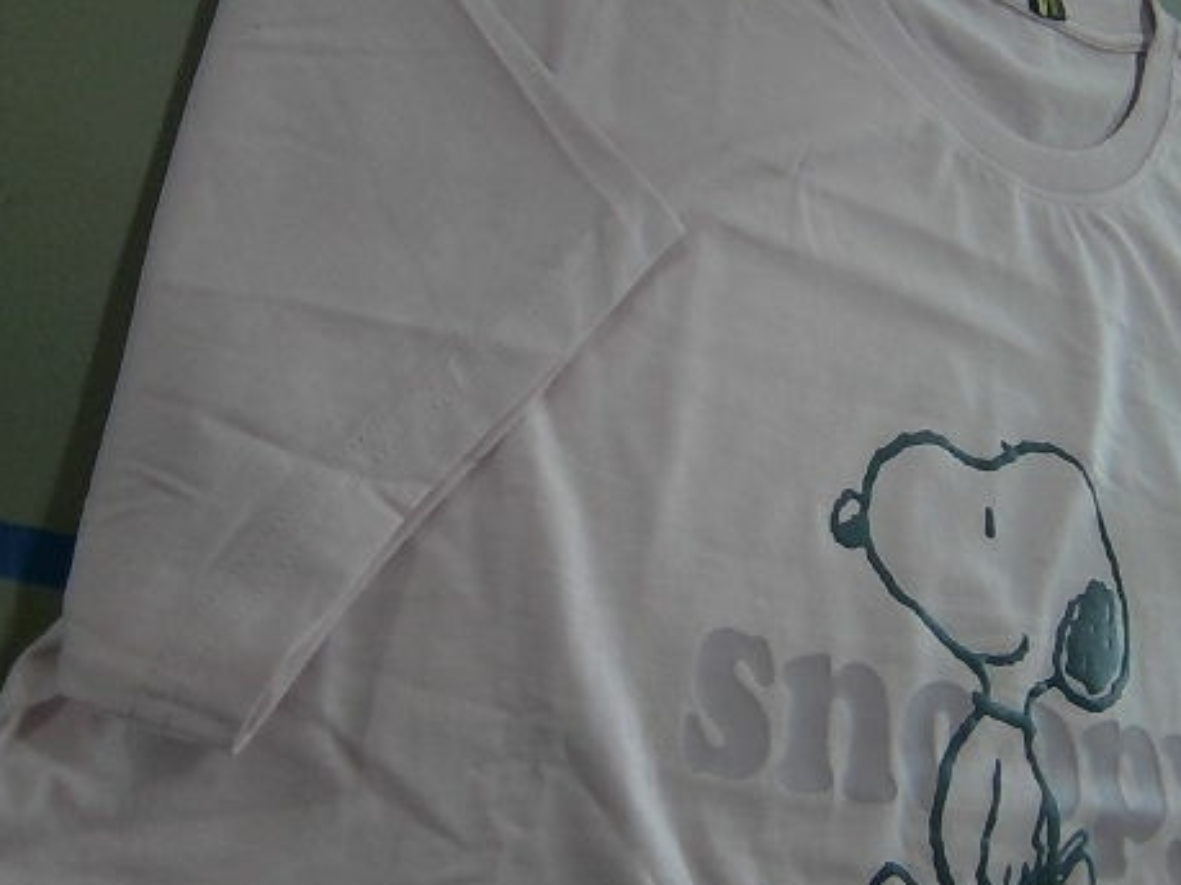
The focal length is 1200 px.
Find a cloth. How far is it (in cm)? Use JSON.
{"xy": [744, 343], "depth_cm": 32.0}
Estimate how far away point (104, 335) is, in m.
0.24
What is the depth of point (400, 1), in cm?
28.8
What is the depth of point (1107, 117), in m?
0.43
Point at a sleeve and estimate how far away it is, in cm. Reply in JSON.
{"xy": [394, 227], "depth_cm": 27.3}
